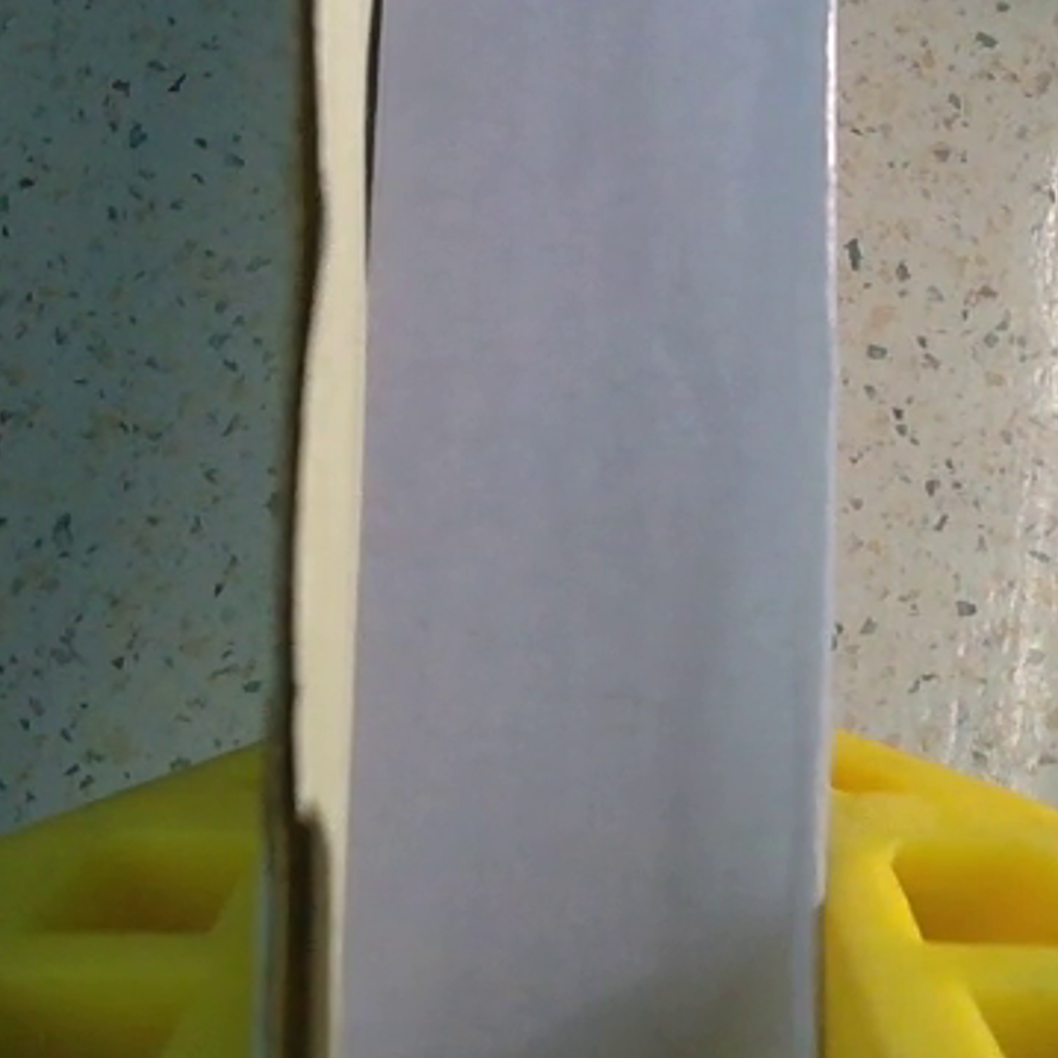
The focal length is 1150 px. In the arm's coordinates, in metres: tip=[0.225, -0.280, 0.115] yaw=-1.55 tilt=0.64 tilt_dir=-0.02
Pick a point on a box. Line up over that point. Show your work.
Box: at (599, 393)
Spot straight below the gripper: (569, 782)
Error right in the picture: about 0.002 m
Error up in the picture: about 0.027 m
Picture right, in the arm's axes = (cos(yaw), sin(yaw)) = (cos(-1.55), sin(-1.55)) = (0.021, -1.000)
Picture up, in the arm's axes = (-sin(yaw), cos(yaw)) = (1.000, 0.021)
Move = error right * picture right + error up * picture up = 0.002 * (0.021, -1.000) + 0.027 * (1.000, 0.021) = (0.027, -0.001) m
Goal = tip + move = (0.225, -0.280) + (0.027, -0.001) = (0.252, -0.281) m
Length of the move = sqrt(0.027^2 + (-0.001)^2) = 0.027 m
Already lined up (within 0.02 m)? 0.027 >= 0.02, so no
